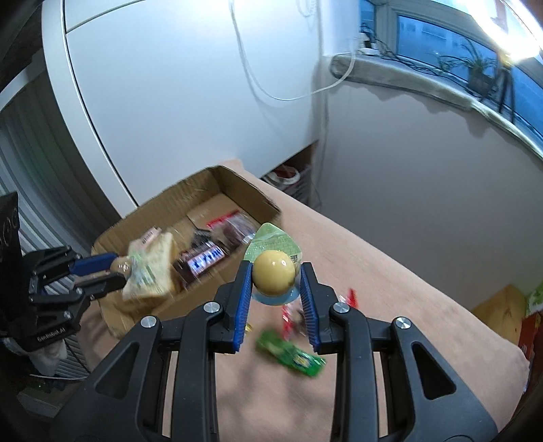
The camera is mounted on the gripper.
Give the depth of the point at (x=262, y=340) relative to the camera. Measure in cm. Reply in plain English.
Answer: Roughly 20.3 cm.
Is the point at (x=400, y=280) at a shallower depth than the point at (x=442, y=246)? Return a boolean.
Answer: true
Tell which is farther away: the point at (x=289, y=326) or the point at (x=105, y=288). Reply in plain English.
Answer: The point at (x=289, y=326) is deeper.
From this vantage point, how far off is the point at (x=250, y=325) in cm? Reply in plain English.
Answer: I'd say 22.0 cm.
